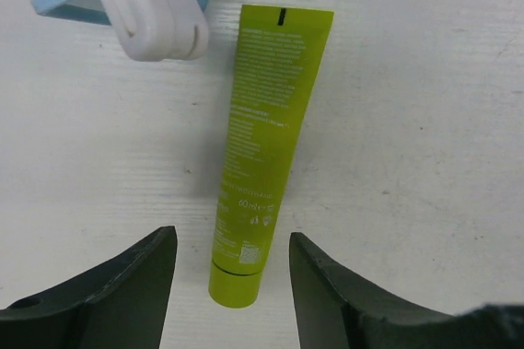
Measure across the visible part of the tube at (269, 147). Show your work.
True span ≈ 15.0 cm
Opposite edges: (251, 303), (287, 9)
Apparent span = √((287 - 251)² + (303 - 9)²) = 296 px
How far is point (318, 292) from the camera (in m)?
0.092
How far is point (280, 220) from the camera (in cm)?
20.8
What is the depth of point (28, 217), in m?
0.206
